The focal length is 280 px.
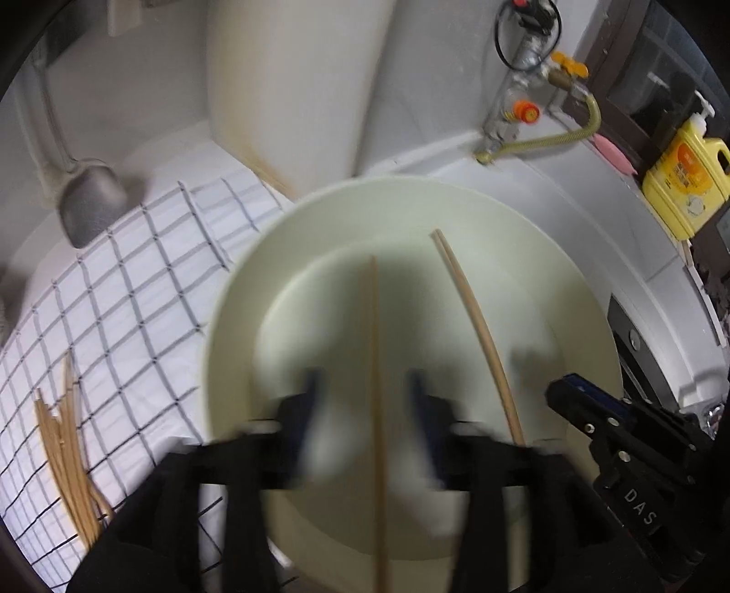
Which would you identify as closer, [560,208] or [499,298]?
[499,298]

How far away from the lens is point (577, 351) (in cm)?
19.8

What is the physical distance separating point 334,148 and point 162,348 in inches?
8.35

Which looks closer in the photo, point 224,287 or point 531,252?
point 224,287

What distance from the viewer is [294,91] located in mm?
173

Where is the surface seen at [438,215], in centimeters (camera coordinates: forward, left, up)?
(22.9, -6.4, 7.8)

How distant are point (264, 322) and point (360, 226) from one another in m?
0.105

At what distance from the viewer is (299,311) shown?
195 mm

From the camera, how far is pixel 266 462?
0.069 metres

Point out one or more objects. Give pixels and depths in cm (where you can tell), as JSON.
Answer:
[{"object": "single chopstick", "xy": [377, 411], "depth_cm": 17.3}, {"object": "yellow bottle", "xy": [685, 183]}, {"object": "checked cloth", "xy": [128, 310], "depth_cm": 18.9}]

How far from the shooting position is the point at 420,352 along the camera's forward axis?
0.650 feet

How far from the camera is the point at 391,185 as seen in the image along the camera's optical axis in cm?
20.0

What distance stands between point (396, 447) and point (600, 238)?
452 millimetres

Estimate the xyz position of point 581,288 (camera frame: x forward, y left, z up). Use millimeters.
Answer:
(192, -190, 14)

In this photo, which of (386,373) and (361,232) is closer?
(386,373)

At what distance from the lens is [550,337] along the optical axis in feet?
0.729

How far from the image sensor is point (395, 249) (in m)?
0.233

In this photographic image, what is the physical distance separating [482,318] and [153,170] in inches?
17.76
